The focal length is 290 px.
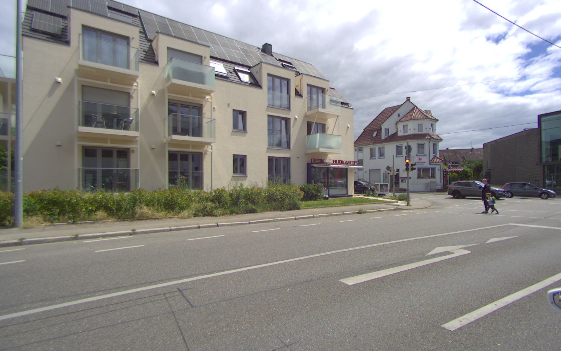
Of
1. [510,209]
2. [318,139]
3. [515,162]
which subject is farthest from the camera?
[515,162]

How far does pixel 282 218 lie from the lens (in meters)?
12.2

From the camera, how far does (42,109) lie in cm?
1264

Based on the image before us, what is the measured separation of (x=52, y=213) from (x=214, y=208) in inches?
215

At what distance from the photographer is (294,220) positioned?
37.5 feet

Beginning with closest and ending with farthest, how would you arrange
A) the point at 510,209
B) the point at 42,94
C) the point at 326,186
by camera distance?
the point at 42,94, the point at 510,209, the point at 326,186

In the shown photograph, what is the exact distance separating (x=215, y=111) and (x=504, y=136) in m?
47.1

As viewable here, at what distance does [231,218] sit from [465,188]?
23.9 metres

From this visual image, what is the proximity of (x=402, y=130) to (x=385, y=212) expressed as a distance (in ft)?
109

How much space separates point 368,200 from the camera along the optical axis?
19.2 metres

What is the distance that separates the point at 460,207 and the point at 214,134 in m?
15.8

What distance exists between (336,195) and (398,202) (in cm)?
515

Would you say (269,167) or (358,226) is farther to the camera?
(269,167)

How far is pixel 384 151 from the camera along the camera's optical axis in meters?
45.5

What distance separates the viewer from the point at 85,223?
949 centimetres

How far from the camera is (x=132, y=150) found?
14.8 m

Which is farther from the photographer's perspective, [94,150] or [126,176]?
[126,176]

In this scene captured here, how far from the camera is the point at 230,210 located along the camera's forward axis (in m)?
12.9

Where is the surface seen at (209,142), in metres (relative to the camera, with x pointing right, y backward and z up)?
(-4.17, -16.36, 1.89)

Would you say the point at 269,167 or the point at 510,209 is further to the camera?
the point at 269,167

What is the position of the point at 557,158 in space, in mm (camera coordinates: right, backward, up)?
(32723, -34234, 2157)

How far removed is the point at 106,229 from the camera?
28.8 ft

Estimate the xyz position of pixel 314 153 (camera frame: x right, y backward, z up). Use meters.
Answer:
(2.49, -22.35, 1.82)
